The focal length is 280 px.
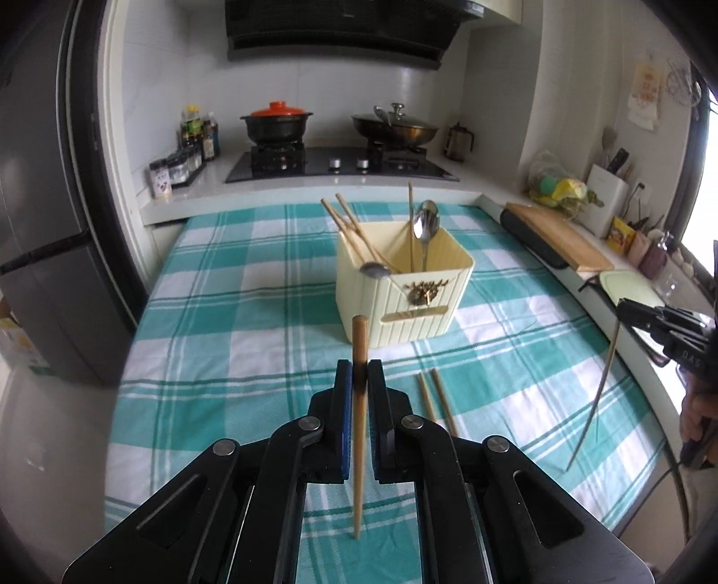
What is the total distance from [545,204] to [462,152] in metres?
0.503

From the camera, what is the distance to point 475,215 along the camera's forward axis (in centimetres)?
76.6

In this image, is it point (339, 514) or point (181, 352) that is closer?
point (339, 514)

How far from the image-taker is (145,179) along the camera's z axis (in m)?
0.576

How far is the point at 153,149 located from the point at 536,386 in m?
1.114

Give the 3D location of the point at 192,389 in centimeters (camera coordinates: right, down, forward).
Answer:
(-21.2, 11.8, 30.0)

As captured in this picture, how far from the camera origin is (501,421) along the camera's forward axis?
0.981ft

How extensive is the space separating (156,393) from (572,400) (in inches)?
23.88

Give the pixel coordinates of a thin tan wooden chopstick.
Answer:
(358, 431)

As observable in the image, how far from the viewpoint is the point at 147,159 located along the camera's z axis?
57.7 cm

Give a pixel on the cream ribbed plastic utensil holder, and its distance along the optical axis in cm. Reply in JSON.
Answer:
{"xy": [406, 297], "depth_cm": 32.5}

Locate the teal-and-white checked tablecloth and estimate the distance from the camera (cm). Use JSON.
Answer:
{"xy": [251, 324], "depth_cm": 39.2}

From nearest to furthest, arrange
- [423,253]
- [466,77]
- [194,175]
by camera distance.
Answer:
1. [423,253]
2. [194,175]
3. [466,77]

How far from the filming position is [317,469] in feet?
0.206

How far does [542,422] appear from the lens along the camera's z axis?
0.293 meters

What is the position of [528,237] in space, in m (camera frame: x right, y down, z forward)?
(0.453, -0.159, 0.620)

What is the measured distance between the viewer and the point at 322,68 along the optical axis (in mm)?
872

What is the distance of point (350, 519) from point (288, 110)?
1.005 meters

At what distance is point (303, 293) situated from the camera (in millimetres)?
453

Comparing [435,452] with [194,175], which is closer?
[435,452]
